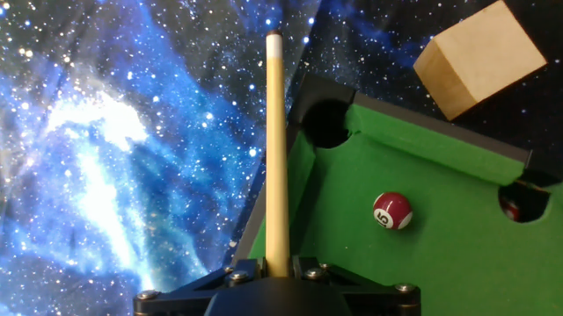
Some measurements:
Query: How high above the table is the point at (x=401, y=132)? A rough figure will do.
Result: 3 inches
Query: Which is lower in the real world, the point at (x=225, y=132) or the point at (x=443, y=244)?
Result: The point at (x=225, y=132)
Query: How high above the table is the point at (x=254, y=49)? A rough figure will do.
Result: 0 inches
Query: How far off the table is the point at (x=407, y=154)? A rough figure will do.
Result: 2 inches
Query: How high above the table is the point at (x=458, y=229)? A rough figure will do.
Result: 2 inches
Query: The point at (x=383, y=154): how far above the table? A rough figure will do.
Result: 2 inches
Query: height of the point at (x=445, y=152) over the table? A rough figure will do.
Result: 3 inches
